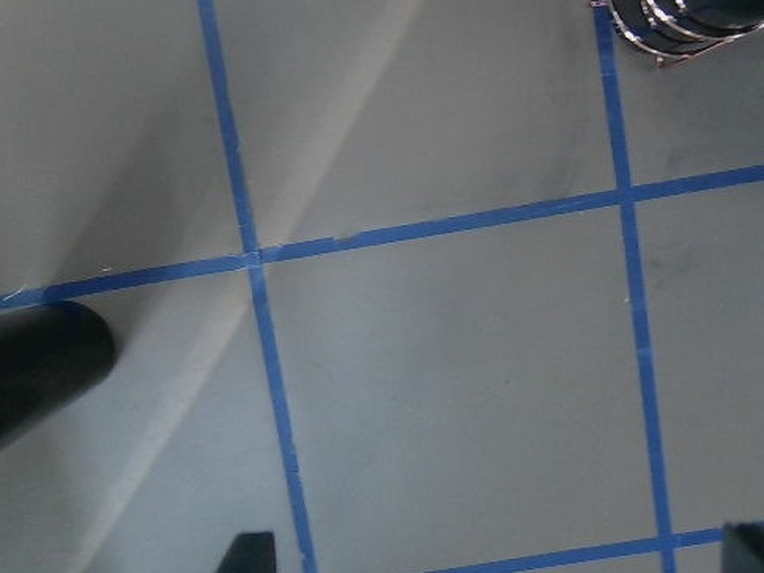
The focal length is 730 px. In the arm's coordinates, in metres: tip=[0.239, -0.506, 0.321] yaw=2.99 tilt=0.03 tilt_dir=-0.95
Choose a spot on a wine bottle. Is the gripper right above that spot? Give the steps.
Wine bottle: pixel (14, 367)
Spot straight below the gripper: (469, 326)
Offset right in the image ≈ -0.238 m
Offset up in the image ≈ -0.004 m
Image right, in the arm's axes = (cos(yaw), sin(yaw)) = (cos(2.99), sin(2.99)) = (-0.989, 0.151)
Image up, in the arm's axes = (-sin(yaw), cos(yaw)) = (-0.151, -0.989)
Move = offset right × image right + offset up × image up = -0.238 × (-0.989, 0.151) + (-0.004) × (-0.151, -0.989) = (0.236, -0.032) m
Goal = tip + move = (0.239, -0.506) + (0.236, -0.032) = (0.475, -0.538) m
Distance to move = √(0.236² + (-0.032)²) = 0.238 m
Lined up (within 0.02 m)? 0.238 ≥ 0.02, so no
